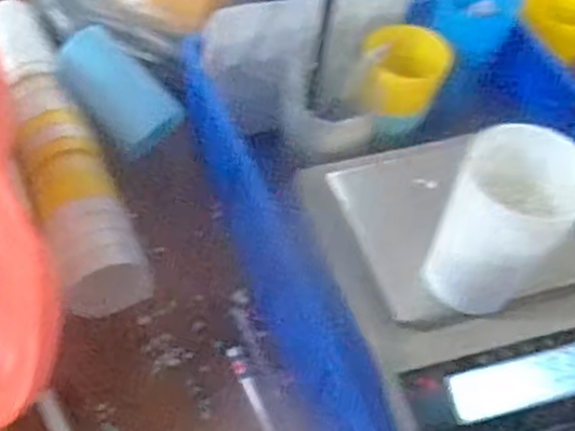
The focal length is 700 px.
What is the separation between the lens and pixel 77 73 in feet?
1.83

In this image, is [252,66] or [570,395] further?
[252,66]

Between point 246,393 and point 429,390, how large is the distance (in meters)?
0.12

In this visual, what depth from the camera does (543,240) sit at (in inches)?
16.46

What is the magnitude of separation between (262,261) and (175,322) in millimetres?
79

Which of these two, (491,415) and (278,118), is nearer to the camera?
(491,415)

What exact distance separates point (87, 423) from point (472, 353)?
0.808ft

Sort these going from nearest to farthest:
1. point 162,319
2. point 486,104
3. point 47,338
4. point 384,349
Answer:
point 47,338 → point 384,349 → point 162,319 → point 486,104

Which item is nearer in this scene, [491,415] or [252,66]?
[491,415]

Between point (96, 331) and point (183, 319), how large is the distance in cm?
6.4

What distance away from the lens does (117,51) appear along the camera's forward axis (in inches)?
22.38

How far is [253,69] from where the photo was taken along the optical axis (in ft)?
1.80

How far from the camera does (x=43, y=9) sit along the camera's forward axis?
66.9 cm

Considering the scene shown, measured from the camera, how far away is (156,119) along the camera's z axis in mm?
561

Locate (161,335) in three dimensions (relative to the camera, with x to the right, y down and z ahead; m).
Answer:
(-0.091, 0.087, 0.496)

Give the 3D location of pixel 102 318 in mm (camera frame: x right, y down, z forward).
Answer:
(-133, 74, 487)

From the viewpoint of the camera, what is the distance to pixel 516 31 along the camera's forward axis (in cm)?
58.4

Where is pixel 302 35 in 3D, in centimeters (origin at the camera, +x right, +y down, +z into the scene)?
(1.0, -14.1, 55.3)

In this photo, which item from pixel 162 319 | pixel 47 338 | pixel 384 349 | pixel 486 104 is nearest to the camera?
pixel 47 338

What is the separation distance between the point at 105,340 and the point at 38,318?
94 millimetres

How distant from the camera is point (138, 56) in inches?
22.82

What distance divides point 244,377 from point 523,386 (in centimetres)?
17.4

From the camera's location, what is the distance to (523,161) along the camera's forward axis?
39.0 cm
